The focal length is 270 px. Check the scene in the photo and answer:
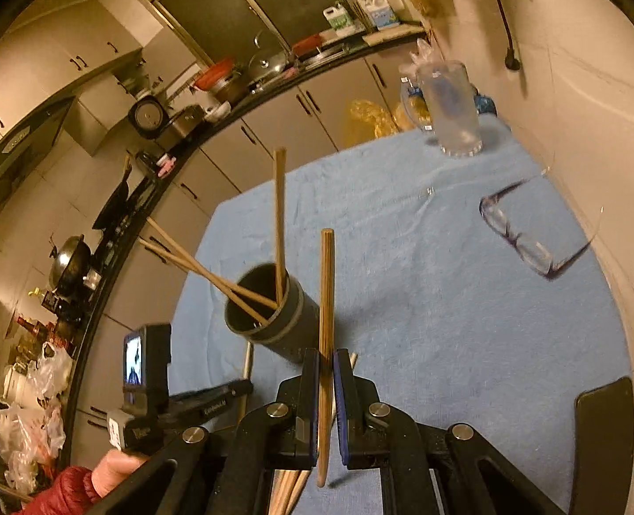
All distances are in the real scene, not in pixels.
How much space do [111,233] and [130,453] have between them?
128.6 centimetres

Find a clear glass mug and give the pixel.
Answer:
(450, 109)

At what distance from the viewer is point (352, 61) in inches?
41.55

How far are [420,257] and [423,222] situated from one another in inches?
2.27

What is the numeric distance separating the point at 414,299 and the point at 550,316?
0.508ft

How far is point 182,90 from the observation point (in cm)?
159.8

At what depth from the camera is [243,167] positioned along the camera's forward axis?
161.1 centimetres

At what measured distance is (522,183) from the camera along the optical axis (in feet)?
0.951

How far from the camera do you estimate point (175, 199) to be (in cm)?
125.8

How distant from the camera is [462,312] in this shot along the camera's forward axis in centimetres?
24.5

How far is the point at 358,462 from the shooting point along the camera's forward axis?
0.059 m

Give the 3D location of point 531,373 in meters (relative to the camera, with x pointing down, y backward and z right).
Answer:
(0.100, -0.171, 0.197)

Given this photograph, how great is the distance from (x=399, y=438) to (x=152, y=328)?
22.1 cm

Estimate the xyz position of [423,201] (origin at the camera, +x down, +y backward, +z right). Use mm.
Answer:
(-82, -359, 149)

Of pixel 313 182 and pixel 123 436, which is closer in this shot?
pixel 123 436

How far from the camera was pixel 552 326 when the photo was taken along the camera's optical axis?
7.18 inches

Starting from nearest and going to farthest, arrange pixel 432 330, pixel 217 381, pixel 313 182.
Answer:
pixel 432 330 < pixel 217 381 < pixel 313 182

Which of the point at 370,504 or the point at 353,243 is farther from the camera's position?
the point at 353,243
